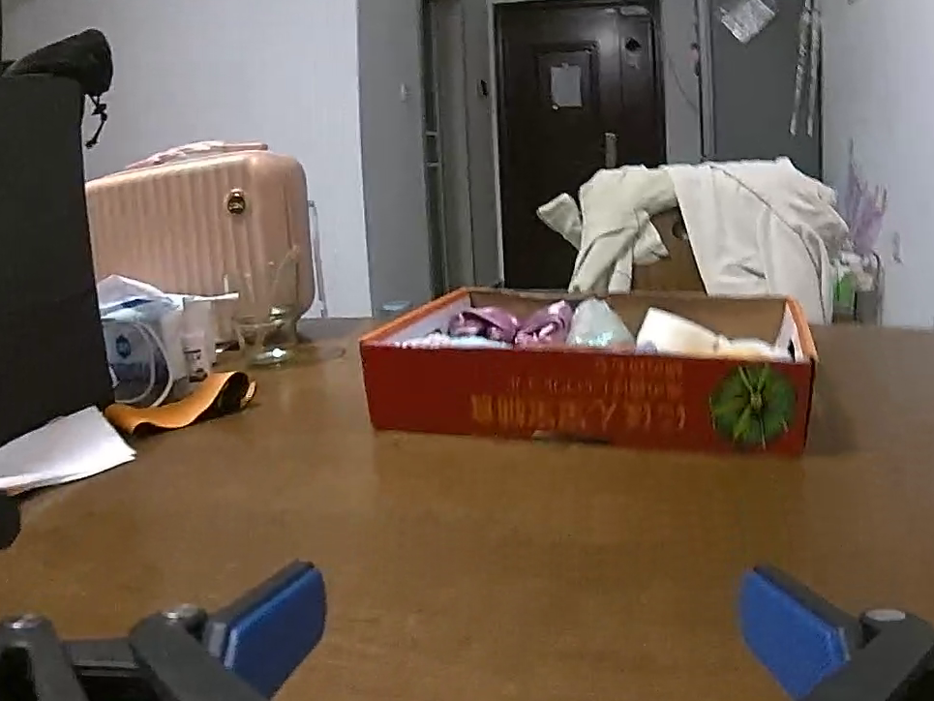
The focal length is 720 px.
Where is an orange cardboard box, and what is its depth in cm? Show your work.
Position in the image: (530, 392)
Opposite edges: (360, 352), (813, 379)
Size in pixels = sqrt((813 - 360)^2 + (379 - 352)^2) = 454 px
Actual size ≈ 32.2 cm
Distance = focal length * actual size / size in pixels = 720 * 32.2 / 454 = 51.1 cm
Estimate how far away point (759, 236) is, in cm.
129.5
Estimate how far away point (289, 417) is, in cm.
58.4
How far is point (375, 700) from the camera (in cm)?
26.3
